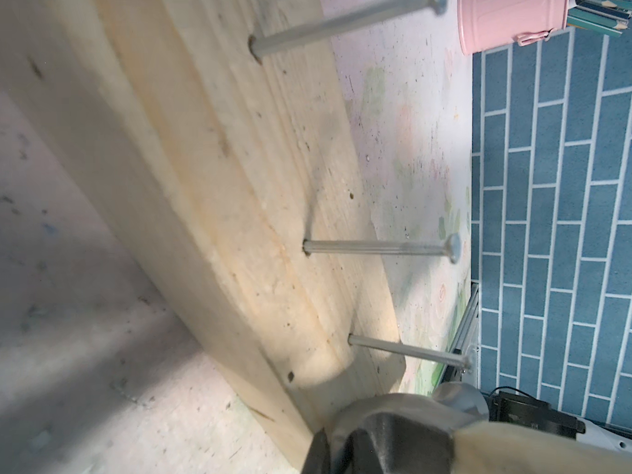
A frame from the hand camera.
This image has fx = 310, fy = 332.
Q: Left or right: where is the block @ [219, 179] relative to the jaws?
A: left
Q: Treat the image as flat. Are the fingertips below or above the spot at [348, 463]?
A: above
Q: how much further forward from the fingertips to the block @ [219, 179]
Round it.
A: 0.01 m
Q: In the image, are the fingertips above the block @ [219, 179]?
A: no
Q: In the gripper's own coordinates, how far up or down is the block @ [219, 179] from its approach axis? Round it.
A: 0.07 m up
